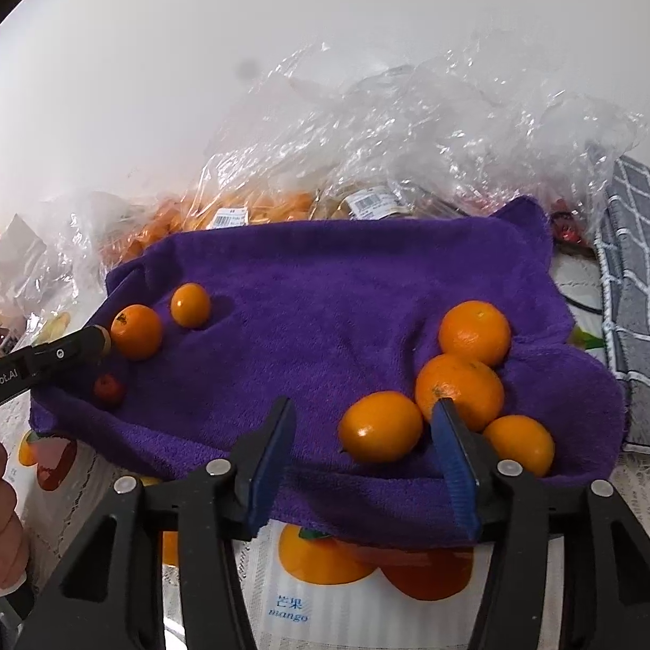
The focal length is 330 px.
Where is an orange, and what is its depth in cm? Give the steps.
Pixel: (379, 426)
Opposite edges: (342, 445), (420, 411)
Size in the image = √((420 - 342)² + (445 - 411)²) = 85 px
Physical size ≈ 3.6 cm
Depth = focal length × physical size / size in the image = 330 × 3.6 / 85 = 14.0 cm
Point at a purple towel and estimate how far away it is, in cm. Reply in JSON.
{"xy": [335, 301], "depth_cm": 23.4}
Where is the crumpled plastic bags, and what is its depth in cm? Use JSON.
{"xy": [410, 136], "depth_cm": 28.6}
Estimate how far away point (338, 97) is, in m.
0.307
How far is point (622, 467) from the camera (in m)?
0.116
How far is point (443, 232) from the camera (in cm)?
24.5
